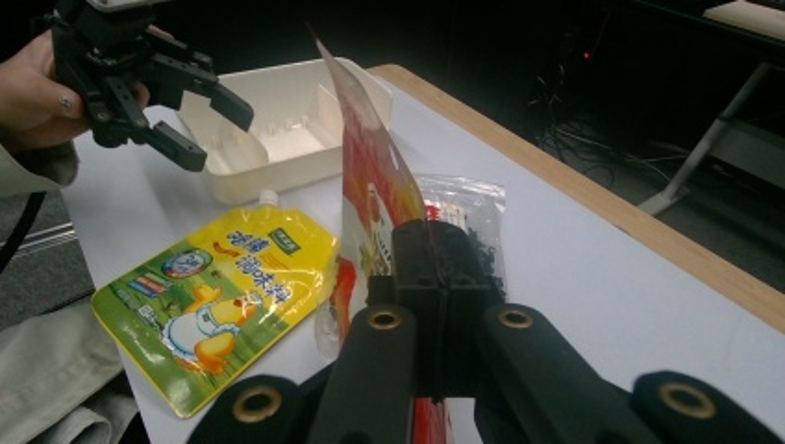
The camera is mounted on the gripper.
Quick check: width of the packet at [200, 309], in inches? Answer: 7.9
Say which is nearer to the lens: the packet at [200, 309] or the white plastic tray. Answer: packet
